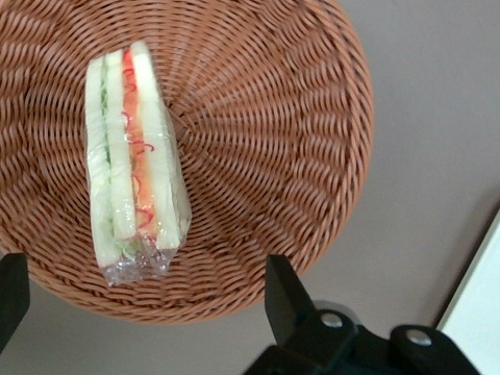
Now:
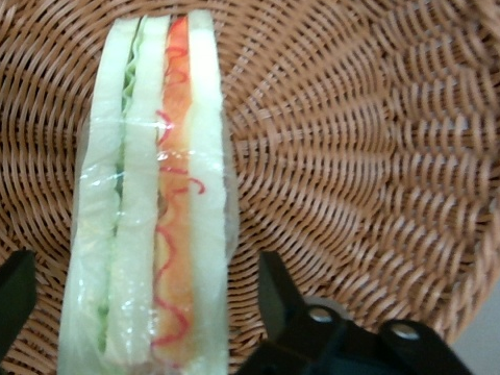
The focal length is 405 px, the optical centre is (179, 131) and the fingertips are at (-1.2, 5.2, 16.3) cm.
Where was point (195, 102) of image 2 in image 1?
[141, 101]
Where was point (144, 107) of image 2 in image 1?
[114, 112]
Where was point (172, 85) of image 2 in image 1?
[127, 94]
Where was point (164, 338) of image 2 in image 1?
[142, 225]
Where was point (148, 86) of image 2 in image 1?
[114, 99]
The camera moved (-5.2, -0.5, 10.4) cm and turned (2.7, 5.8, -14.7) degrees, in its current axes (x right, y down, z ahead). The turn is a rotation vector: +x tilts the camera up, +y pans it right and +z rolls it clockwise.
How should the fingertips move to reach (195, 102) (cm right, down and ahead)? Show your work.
Match in image 1: (141, 101)
Lens distortion: small
With the camera's turn undone = (141, 101) rotated by (-2.7, -5.8, 14.7) degrees = (106, 106)
Shift in x = 106 - 195 = -89 px
Pixels from centre = 106 - 179 = -73 px
Depth = (focal length * move right - pixels from centre * move ahead) / shift = (405 * (-5.2) - (-73) * 10.4) / (-89) = (-2106 - (-759.2)) / (-89) = -1346.8 / (-89) = 15.1 cm
Right of the camera = (x - centre x) * depth / focal length = (195 - 179) * 15.1 / 405 = 0.6 cm
Down from the camera = (y - centre y) * depth / focal length = (102 - 131) * 15.1 / 405 = -1.1 cm
From the fingertips = (right, down, depth) - fingertips = (0.6, -1.1, 15.1) - (-1.2, 5.2, 16.3) = (1.8, -6.3, -1.2) cm
Between the fingers? no
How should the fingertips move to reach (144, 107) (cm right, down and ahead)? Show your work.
Match in image 1: (114, 112)
Lens distortion: small
With the camera's turn undone = (114, 112) rotated by (-2.7, -5.8, 14.7) degrees = (76, 109)
Shift in x = 76 - 144 = -68 px
Pixels from centre = 76 - 179 = -103 px
Depth = (focal length * move right - pixels from centre * move ahead) / shift = (405 * (-5.2) - (-103) * 10.4) / (-68) = (-2106 - (-1071.2)) / (-68) = -1034.8 / (-68) = 15.2 cm
Right of the camera = (x - centre x) * depth / focal length = (144 - 179) * 15.2 / 405 = -1.3 cm
Down from the camera = (y - centre y) * depth / focal length = (107 - 131) * 15.2 / 405 = -0.9 cm
From the fingertips = (right, down, depth) - fingertips = (-1.3, -0.9, 15.2) - (-1.2, 5.2, 16.3) = (-0.1, -6.1, -1.1) cm
Between the fingers? no
